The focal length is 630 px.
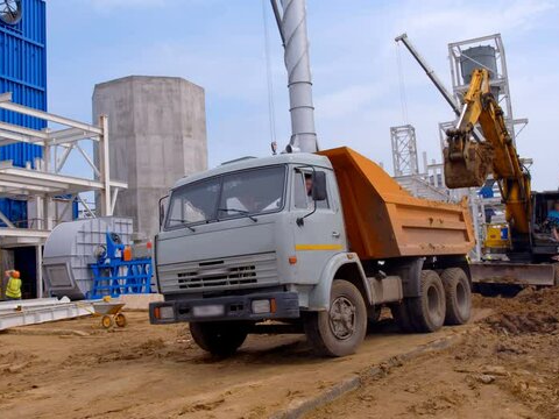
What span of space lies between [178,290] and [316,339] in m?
1.81

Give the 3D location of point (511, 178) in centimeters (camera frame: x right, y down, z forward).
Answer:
(588, -78, 1633)

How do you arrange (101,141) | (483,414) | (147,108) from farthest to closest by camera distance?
(147,108) > (101,141) > (483,414)

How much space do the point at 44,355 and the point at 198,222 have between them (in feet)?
15.1

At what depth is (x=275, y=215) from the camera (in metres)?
7.36

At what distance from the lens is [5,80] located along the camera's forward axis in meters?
29.9

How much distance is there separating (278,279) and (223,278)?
2.38ft

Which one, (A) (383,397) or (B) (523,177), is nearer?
(A) (383,397)

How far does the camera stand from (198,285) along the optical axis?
7.68 metres

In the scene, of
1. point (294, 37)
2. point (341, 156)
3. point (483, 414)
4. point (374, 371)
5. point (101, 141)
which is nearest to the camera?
point (483, 414)

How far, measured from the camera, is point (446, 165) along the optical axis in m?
12.4

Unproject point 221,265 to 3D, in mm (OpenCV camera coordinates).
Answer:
(-688, 674, 7494)

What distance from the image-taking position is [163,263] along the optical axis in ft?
26.4

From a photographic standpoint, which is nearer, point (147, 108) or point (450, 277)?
point (450, 277)

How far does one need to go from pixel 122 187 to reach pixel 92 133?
284cm

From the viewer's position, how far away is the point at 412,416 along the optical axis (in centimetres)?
548

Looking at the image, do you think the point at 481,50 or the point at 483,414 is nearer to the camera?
the point at 483,414

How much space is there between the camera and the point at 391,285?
31.0 ft

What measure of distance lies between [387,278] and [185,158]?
30480 mm

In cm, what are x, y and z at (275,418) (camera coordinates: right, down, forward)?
(-3, 171, 516)

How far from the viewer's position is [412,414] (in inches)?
217

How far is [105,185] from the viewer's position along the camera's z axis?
26536 mm

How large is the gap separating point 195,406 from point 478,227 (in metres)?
26.6
